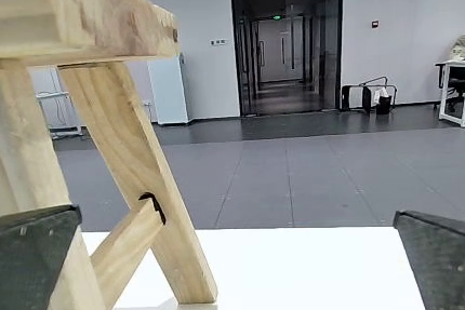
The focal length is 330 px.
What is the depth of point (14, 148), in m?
0.109
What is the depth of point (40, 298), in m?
0.079
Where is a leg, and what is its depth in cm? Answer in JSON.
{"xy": [102, 89], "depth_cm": 20.2}
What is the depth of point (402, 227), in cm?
9.2
